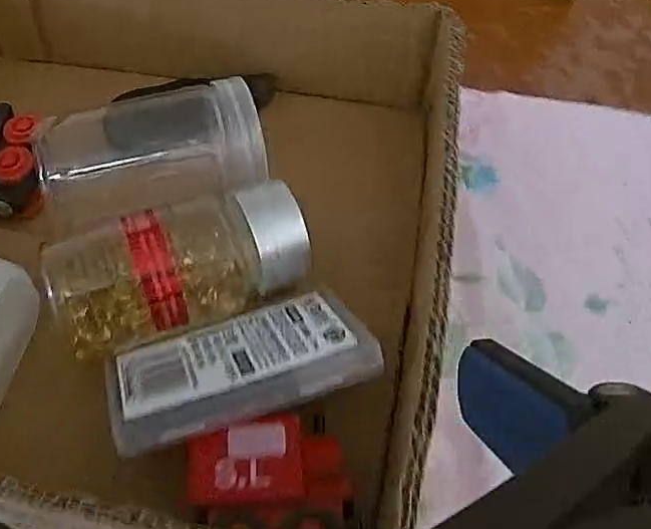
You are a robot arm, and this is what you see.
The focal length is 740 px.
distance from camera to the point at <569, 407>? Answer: The point at <569, 407> sits 4.0in from the camera.
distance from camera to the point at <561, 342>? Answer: The point at <561, 342> sits 12.1in from the camera.
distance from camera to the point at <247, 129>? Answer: The point at <247, 129> sits 11.1in from the camera.
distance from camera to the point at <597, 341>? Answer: The point at <597, 341> sits 12.1in from the camera.
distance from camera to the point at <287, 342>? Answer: The point at <287, 342> sits 9.7in from the camera.
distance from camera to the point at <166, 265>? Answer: The point at <166, 265> sits 9.7in from the camera.
